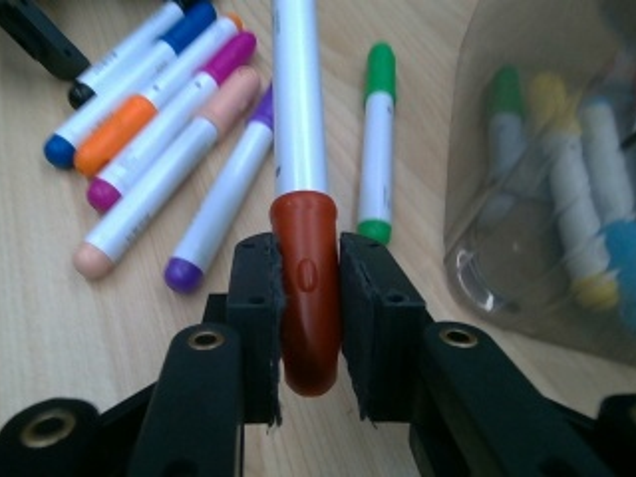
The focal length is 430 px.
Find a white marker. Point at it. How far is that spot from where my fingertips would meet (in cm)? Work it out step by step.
Where the fingertips would meet: at (305, 264), depth: about 11.2 cm
White marker: at (122, 225), depth: about 17.5 cm
Ahead = object depth - fingertip depth = 17.5 - 11.2 = 6.3 cm
Right of the fingertips: about -6.9 cm
Down from the fingertips: about -1.2 cm
Total distance = sqrt(ahead^2 + right^2 + down^2) = sqrt(6.3^2 + (-6.9)^2 + (-1.2)^2) = 9.4 cm
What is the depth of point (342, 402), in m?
0.158
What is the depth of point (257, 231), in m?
0.193
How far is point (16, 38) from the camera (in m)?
0.210
